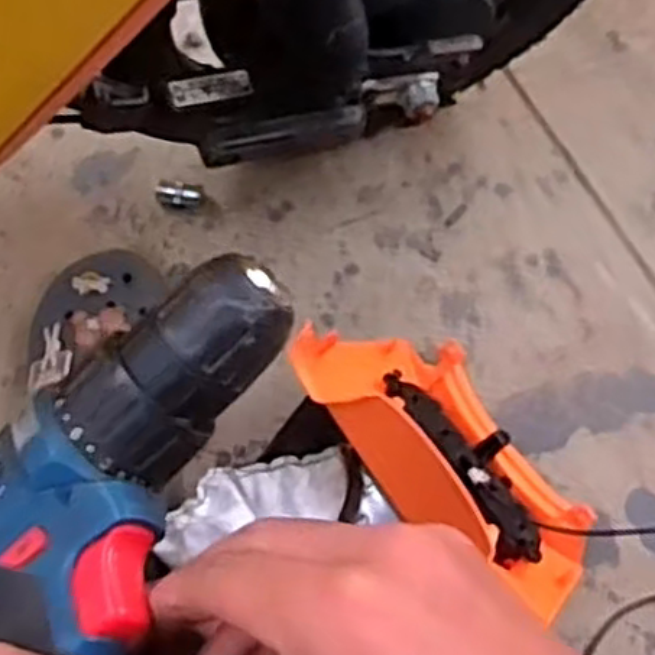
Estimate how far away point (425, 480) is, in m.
0.630
